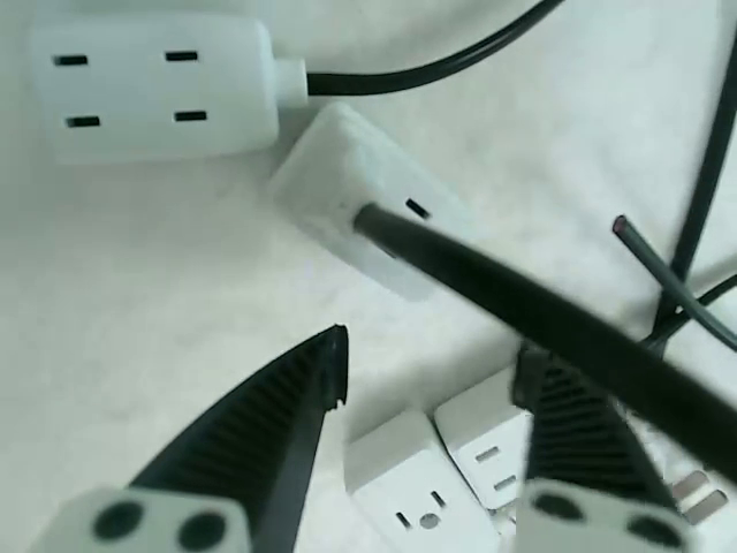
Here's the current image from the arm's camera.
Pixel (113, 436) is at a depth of 0.152 m.
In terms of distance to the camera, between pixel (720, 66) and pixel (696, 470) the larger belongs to pixel (696, 470).
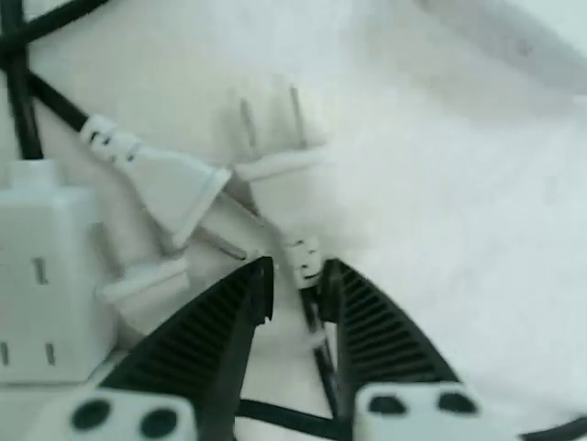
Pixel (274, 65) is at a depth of 0.107 m.
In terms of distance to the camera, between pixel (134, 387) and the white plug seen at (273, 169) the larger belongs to the white plug seen at (273, 169).
